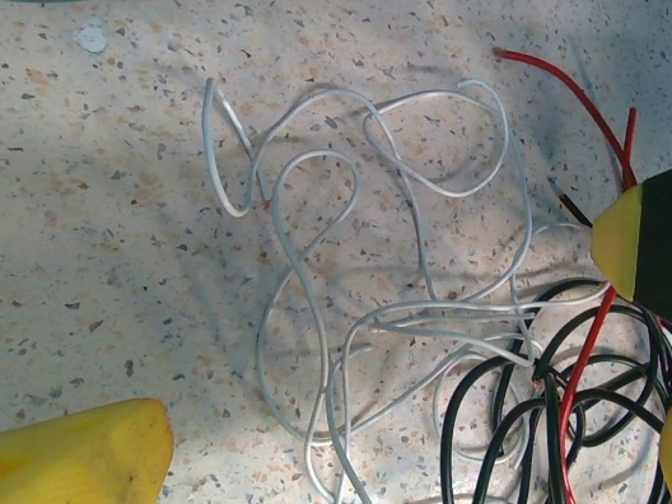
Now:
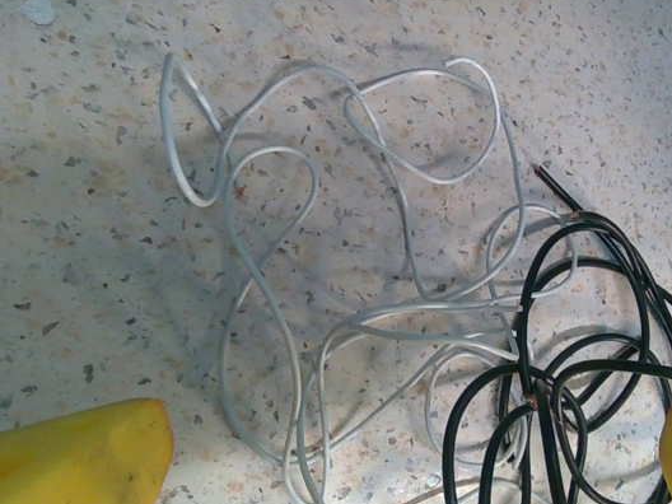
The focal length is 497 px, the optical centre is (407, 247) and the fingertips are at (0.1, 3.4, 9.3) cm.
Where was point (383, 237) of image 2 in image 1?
[398, 247]
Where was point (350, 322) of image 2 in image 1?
[370, 320]
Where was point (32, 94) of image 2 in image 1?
[84, 115]
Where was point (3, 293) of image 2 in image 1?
[55, 293]
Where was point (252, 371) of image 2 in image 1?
[276, 369]
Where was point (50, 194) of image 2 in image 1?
[98, 204]
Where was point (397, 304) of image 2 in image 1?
[413, 304]
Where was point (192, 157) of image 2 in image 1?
[224, 171]
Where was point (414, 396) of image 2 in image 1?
[425, 397]
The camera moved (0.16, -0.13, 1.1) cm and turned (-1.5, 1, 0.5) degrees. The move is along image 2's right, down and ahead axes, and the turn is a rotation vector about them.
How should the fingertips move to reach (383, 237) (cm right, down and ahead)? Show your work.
Match in image 1: (398, 247)
Lens distortion: small
Without the rotation = (398, 247) rotated by (1.5, -1, -0.5) degrees = (389, 234)
Parallax in x = 389 - 383 = 6 px, too small to triangulate
Estimated depth ≈ 16.2 cm
Right of the camera = (x - centre x) * depth / focal length = (383 - 407) * 16.2 / 497 = -0.8 cm
Down from the camera = (y - centre y) * depth / focal length = (237 - 247) * 16.2 / 497 = -0.3 cm
Offset = (right, down, depth) - fingertips = (-0.8, -0.3, 16.2) - (0.1, 3.4, 9.3) = (-0.9, -3.7, 6.9) cm
Between the fingers? no
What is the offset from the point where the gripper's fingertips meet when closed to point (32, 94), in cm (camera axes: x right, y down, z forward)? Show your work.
Match in image 1: (84, 115)
Lens distortion: small
Without the rotation = (84, 115) rotated by (1.5, -1, -0.5) degrees = (68, 102)
Parallax in x = 68 - 32 = 36 px
Pixels from centre = 68 - 407 = -339 px
Depth = (focal length * move right - pixels from centre * move ahead) / parallax = (497 * 0.16 - (-339) * 1.1) / 36 = (79.52 - (-372.9)) / 36 = 452.42 / 36 = 12.6 cm
Right of the camera = (x - centre x) * depth / focal length = (32 - 407) * 12.6 / 497 = -9.5 cm
Down from the camera = (y - centre y) * depth / focal length = (94 - 247) * 12.6 / 497 = -3.9 cm
Offset = (right, down, depth) - fingertips = (-9.5, -3.9, 12.6) - (0.1, 3.4, 9.3) = (-9.6, -7.3, 3.3) cm
Between the fingers? no
